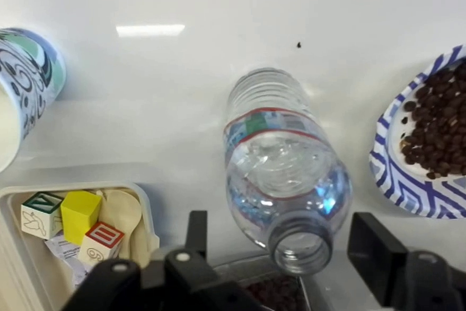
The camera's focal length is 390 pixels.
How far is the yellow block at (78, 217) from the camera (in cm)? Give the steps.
Actual size ≈ 3.2 cm
Endpoints: (61, 212), (96, 222)
Size in pixels = √((96 − 61)² + (222 − 212)²) = 36 px
Distance from the camera = focal length × actual size / size in pixels = 390 × 3.2 / 36 = 34.7 cm
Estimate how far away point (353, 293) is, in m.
0.429
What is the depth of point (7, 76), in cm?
21.8
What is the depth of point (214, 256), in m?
0.406
